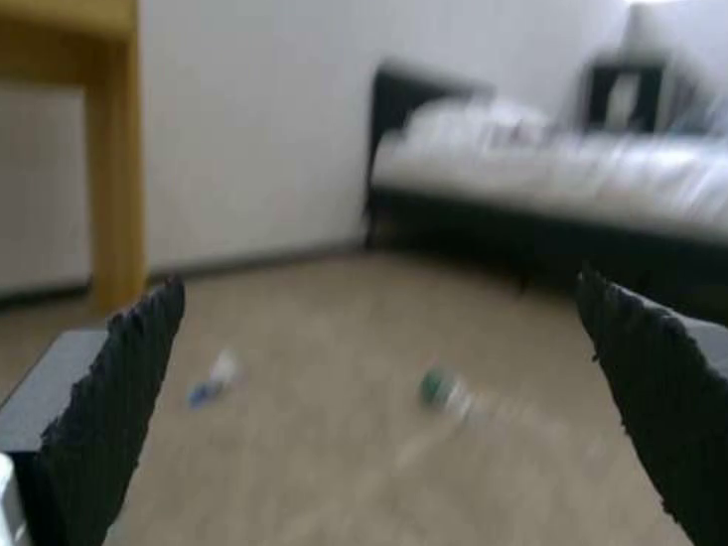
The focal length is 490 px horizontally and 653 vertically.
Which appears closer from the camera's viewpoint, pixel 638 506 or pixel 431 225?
pixel 638 506

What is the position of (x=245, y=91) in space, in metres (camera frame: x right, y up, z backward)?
(-0.545, 0.626, -2.220)

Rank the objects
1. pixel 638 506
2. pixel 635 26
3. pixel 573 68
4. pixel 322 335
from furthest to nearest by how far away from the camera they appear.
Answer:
1. pixel 635 26
2. pixel 573 68
3. pixel 322 335
4. pixel 638 506

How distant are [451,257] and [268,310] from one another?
1.473 m

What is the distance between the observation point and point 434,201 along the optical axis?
2.584 meters

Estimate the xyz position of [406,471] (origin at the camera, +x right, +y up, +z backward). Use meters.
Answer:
(0.090, -0.316, -1.022)

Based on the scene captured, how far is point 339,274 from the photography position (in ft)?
7.889

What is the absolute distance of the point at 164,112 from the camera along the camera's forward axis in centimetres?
194.5

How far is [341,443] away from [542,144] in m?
1.675

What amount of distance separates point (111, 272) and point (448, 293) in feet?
4.684

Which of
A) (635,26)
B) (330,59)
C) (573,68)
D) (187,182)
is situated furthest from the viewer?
(635,26)

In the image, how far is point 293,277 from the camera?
2.295m

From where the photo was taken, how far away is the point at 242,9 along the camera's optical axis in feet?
7.074

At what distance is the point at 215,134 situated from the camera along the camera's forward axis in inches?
83.78

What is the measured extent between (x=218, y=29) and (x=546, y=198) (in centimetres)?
155.0

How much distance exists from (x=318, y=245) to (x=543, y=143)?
1205mm

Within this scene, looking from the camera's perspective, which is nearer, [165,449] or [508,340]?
[165,449]

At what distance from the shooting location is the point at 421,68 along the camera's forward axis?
10.410ft

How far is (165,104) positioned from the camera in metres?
1.947

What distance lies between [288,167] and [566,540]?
1.911 metres

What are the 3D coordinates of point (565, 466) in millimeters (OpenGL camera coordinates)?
(453, -326, -1092)

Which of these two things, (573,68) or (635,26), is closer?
(573,68)

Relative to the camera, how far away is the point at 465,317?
1.980m
